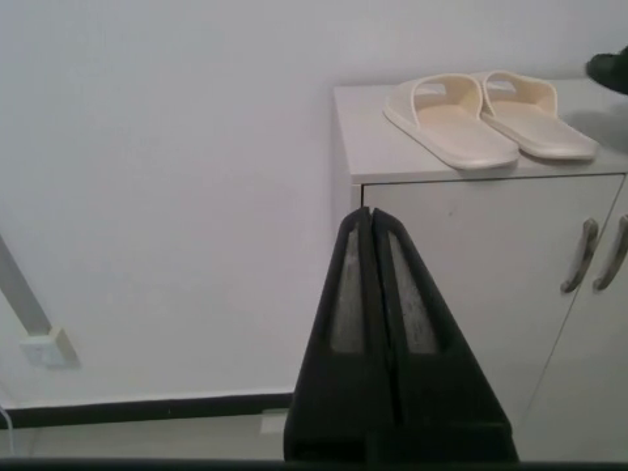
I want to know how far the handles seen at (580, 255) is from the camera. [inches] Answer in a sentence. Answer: The distance between the lens and the handles seen at (580, 255) is 14.0 in.
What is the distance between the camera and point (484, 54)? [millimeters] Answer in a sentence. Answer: From where the picture was taken, point (484, 54) is about 498 mm away.
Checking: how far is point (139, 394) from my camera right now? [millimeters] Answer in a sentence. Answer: The camera is separated from point (139, 394) by 798 mm.
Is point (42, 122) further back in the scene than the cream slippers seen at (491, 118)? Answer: yes
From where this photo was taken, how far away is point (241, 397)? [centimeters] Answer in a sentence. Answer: Along the camera's viewing axis, point (241, 397) is 80.2 cm out.
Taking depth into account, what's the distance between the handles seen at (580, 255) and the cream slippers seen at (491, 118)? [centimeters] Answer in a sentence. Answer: The real-world distance between the handles seen at (580, 255) and the cream slippers seen at (491, 118) is approximately 14.2 cm.
